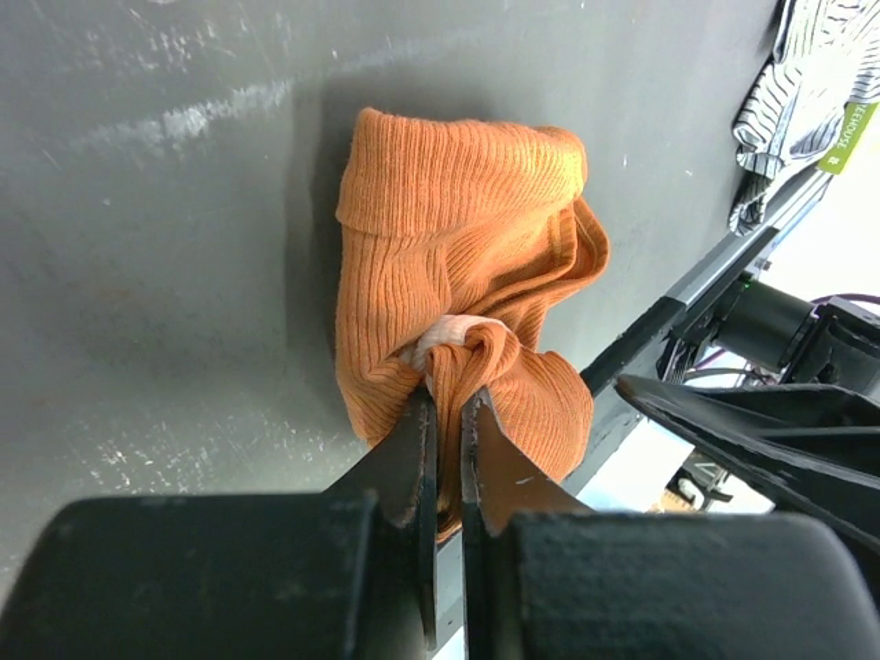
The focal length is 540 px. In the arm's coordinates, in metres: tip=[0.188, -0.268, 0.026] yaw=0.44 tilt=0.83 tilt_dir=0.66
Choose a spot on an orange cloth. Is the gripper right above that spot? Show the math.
Orange cloth: at (465, 219)
Where the gripper would land: (403, 367)
Error right in the image ~ -0.002 m
Error up in the image ~ 0.059 m
Image right, in the arm's axes = (cos(yaw), sin(yaw)) = (cos(0.44), sin(0.44)) = (0.905, 0.426)
Image up, in the arm's axes = (-sin(yaw), cos(yaw)) = (-0.426, 0.905)
Move = error right * image right + error up * image up = -0.002 * (0.905, 0.426) + 0.059 * (-0.426, 0.905) = (-0.027, 0.053) m
New position = tip + move = (0.188, -0.268) + (-0.027, 0.053) = (0.161, -0.215) m
Distance to move = sqrt((-0.027)**2 + 0.053**2) = 0.059 m
Lined up (within 0.02 m)? 0.059 >= 0.02, so no
